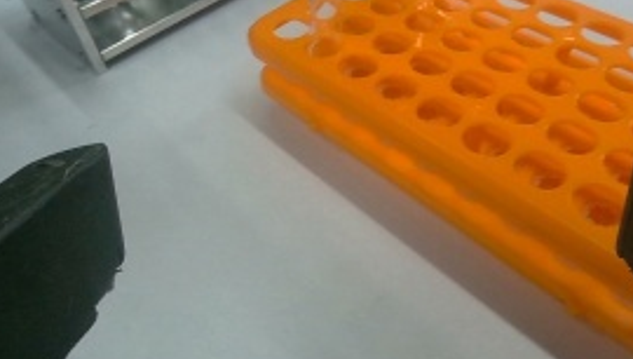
the orange rack at pixel (540, 118) observed depth:
19.6 cm
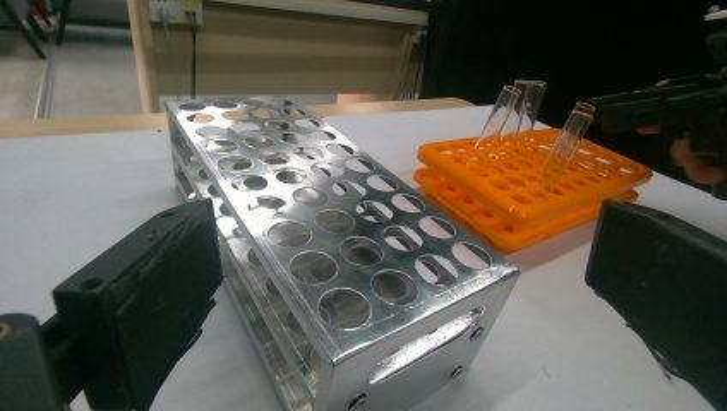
point (691, 45) observed depth:
93.1 cm
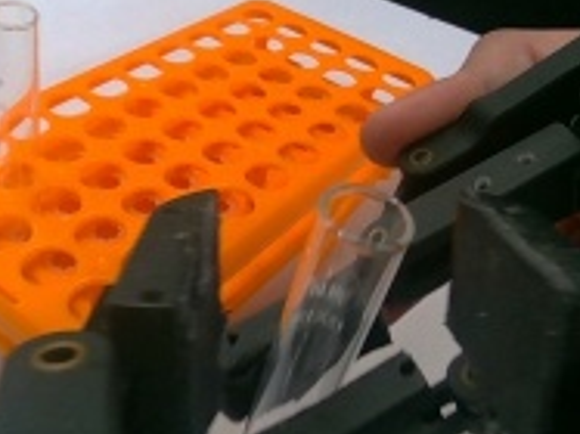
point (389, 370) observed depth:
11.9 cm
